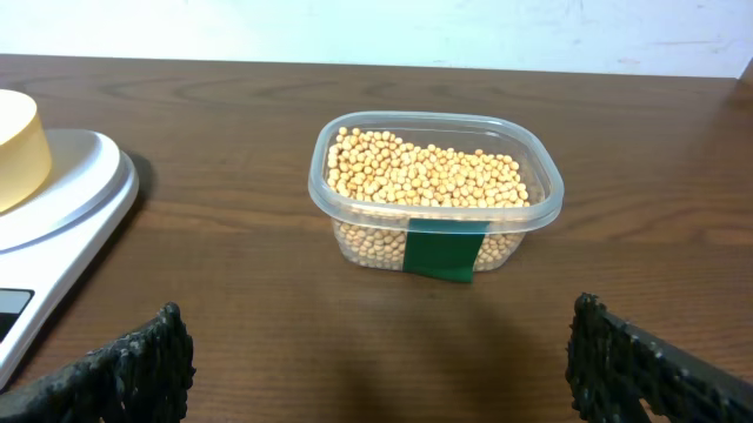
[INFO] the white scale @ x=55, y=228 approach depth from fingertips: 14.9 cm
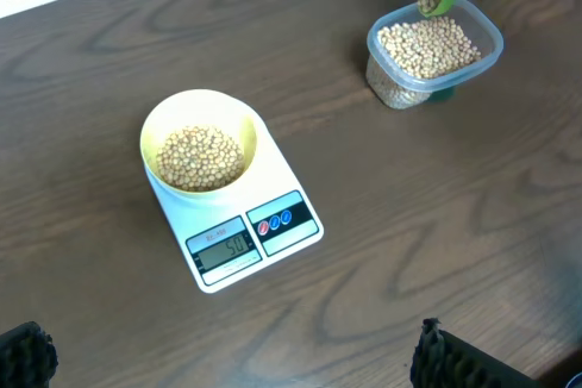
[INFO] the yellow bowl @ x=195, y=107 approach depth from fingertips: 35.2 cm
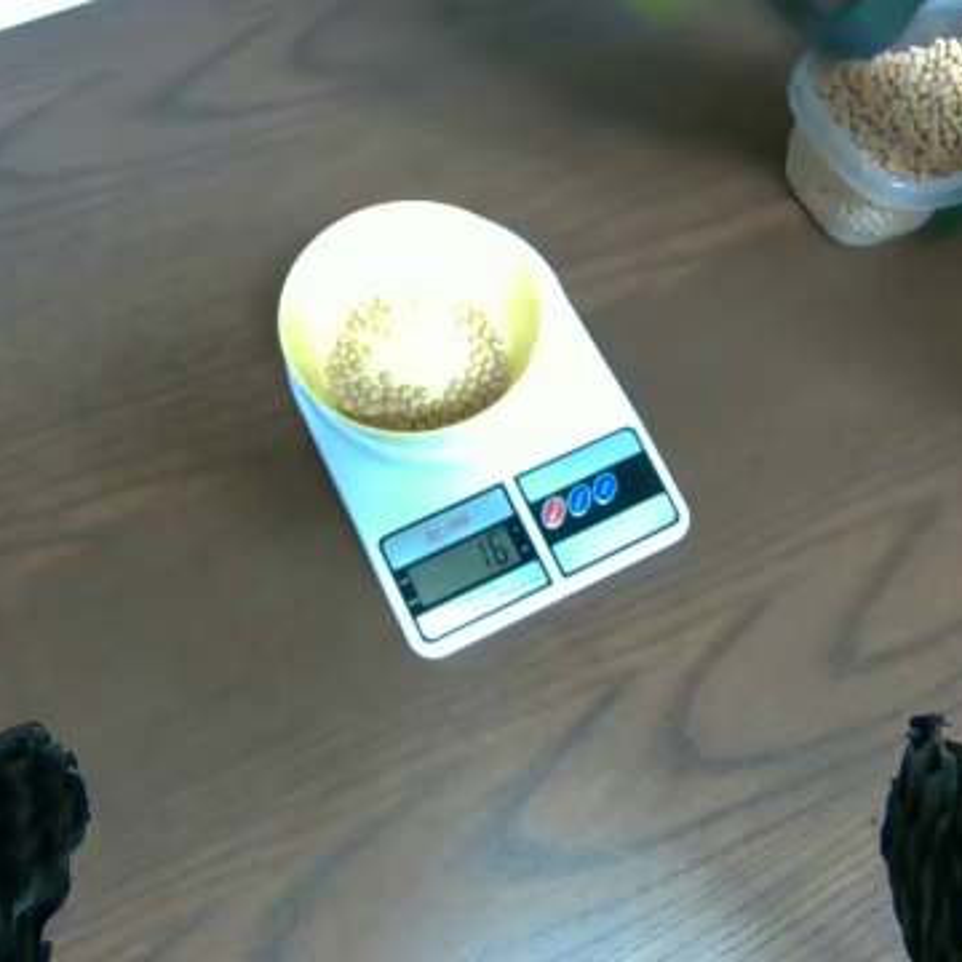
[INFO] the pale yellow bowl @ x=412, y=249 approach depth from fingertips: 35.8 cm
